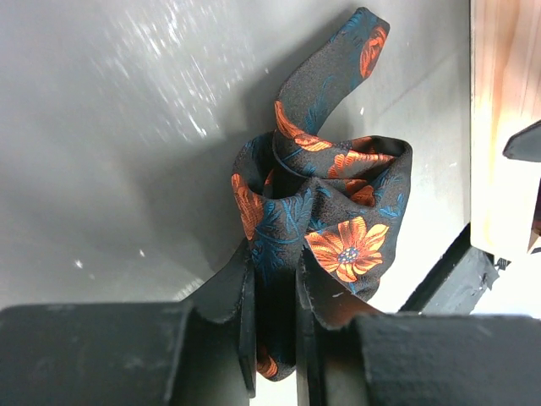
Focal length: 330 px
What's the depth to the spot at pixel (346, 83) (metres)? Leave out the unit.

0.151

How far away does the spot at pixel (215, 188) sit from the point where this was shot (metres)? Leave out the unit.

0.137

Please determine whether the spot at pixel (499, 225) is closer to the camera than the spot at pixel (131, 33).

No

